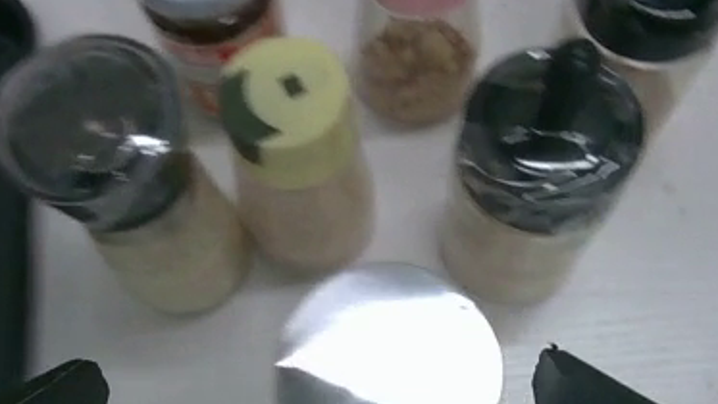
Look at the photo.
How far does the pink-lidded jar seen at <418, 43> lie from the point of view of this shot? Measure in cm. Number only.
32.7
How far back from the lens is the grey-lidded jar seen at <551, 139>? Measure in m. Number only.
0.248
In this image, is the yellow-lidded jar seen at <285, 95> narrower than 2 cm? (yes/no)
no
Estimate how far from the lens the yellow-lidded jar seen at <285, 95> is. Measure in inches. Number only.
10.5
